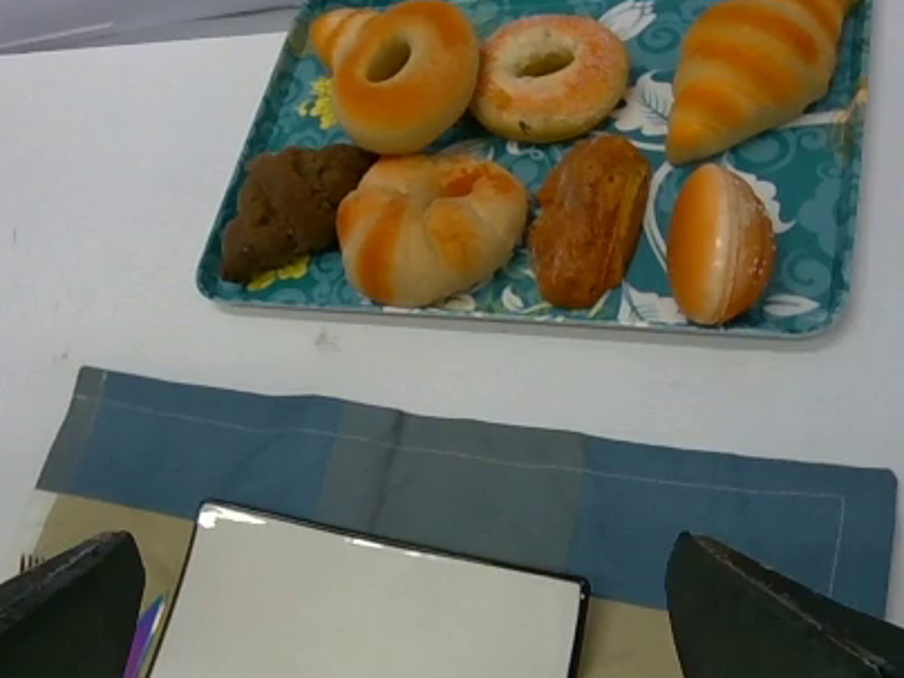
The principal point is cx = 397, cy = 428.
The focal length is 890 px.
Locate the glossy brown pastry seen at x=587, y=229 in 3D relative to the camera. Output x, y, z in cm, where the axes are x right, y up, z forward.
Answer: 10.0, 10.4, 46.3
